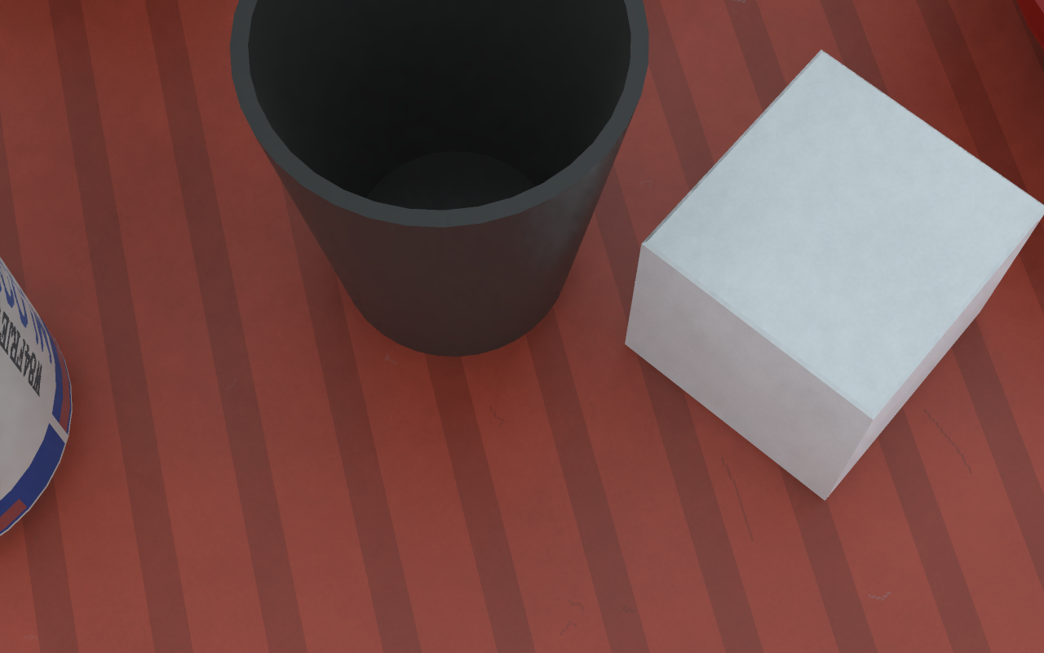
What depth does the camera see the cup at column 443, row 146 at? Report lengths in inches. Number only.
13.7
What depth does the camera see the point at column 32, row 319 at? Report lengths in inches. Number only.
12.0
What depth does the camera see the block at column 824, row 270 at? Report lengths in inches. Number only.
11.5
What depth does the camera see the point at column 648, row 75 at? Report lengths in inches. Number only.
14.3
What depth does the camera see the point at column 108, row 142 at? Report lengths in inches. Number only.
14.0
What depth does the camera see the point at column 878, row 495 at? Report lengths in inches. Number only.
12.8
